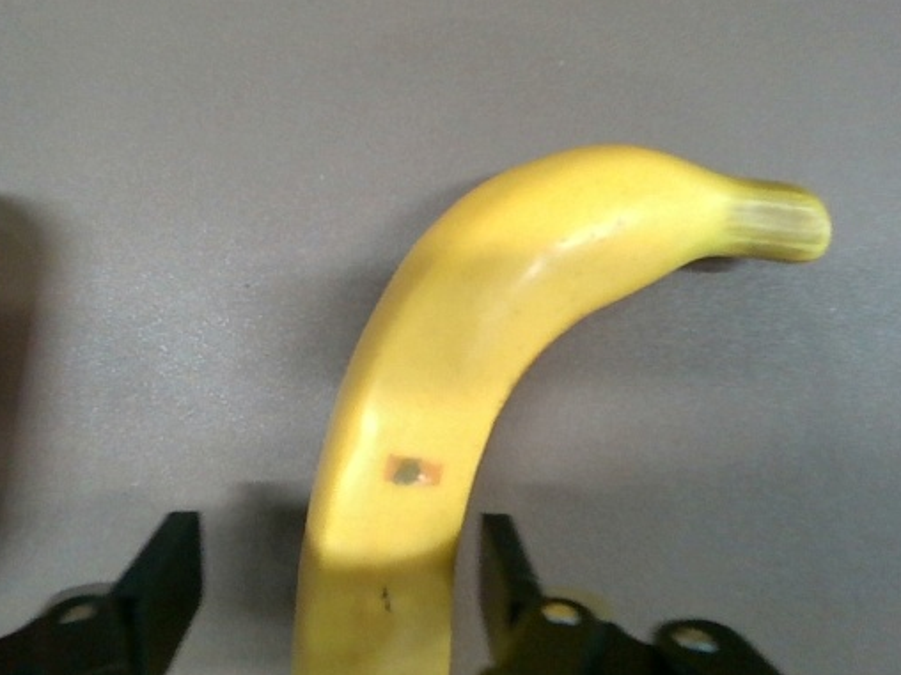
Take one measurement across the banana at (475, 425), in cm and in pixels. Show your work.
Actual size ≈ 13.9 cm
Endpoints: (293, 654), (687, 162)
Apparent size = √((687 − 293)² + (654 − 162)²) = 630 px
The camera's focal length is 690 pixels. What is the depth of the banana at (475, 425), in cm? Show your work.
Distance from the camera = focal length × actual size ÷ apparent size = 690 × 13.9 ÷ 630 = 15.2 cm
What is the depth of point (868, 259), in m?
0.177
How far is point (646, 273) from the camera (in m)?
0.152
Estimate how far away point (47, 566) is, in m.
0.183
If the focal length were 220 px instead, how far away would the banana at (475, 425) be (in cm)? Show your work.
Distance from the camera = focal length × actual size ÷ apparent size = 220 × 13.9 ÷ 630 = 4.9 cm
